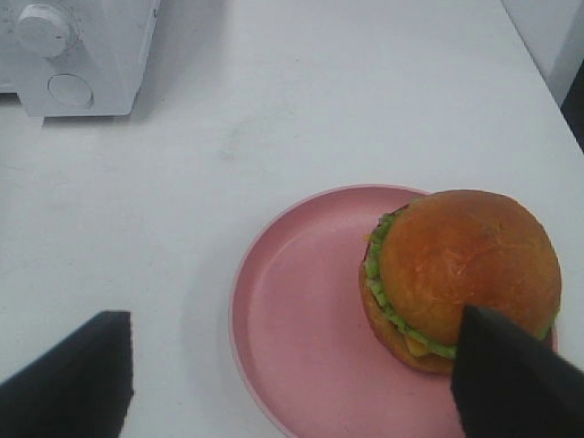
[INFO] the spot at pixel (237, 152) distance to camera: 50 cm
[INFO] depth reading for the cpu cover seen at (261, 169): cpu cover not found
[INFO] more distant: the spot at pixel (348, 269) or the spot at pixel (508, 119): the spot at pixel (508, 119)
